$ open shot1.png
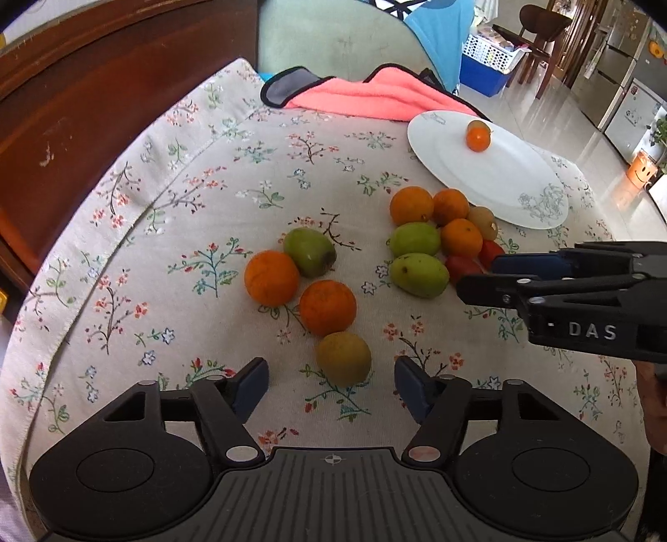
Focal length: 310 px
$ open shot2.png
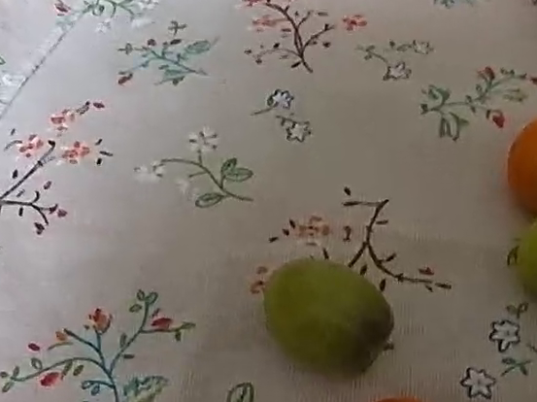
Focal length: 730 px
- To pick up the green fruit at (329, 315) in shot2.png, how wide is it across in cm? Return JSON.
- {"estimate_cm": 3.5}
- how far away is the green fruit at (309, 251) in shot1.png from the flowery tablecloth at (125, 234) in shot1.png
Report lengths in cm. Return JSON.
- {"estimate_cm": 15.3}
